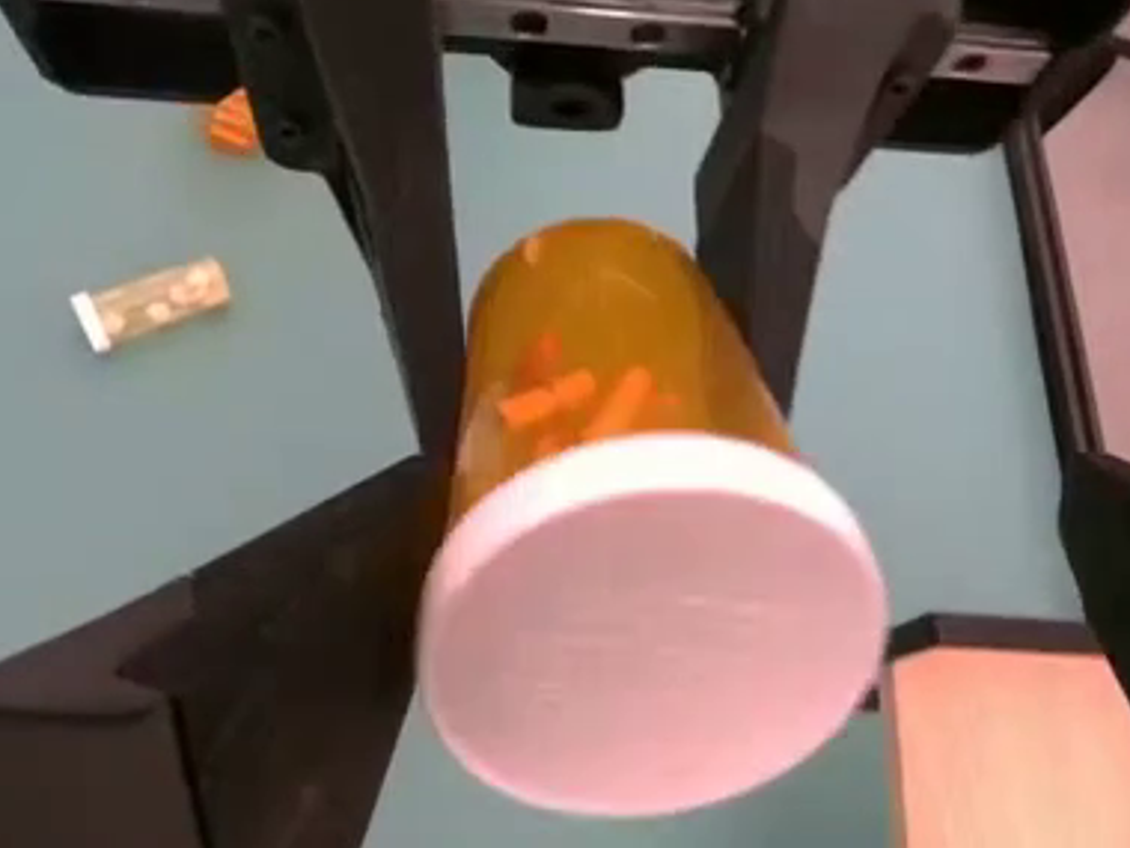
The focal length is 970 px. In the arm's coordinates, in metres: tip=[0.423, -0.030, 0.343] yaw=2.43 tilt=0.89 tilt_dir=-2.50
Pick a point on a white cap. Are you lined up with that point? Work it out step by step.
White cap: at (652, 614)
Spot straight below the gripper: (754, 490)
Offset right in the image ≈ -0.017 m
Offset up in the image ≈ -0.019 m
Image right, in the arm's axes = (cos(yaw), sin(yaw)) = (cos(2.43), sin(2.43)) = (-0.757, 0.653)
Image up, in the arm's axes = (-sin(yaw), cos(yaw)) = (-0.653, -0.757)
Move = offset right * image right + offset up * image up = -0.017 * (-0.757, 0.653) + (-0.019) * (-0.653, -0.757) = (0.025, 0.003) m
New position = tip + move = (0.423, -0.030) + (0.025, 0.003) = (0.448, -0.027) m
Distance to move = sqrt(0.025^2 + 0.003^2) = 0.025 m
Lined up (within 0.02 m)? 0.025 >= 0.02, so no
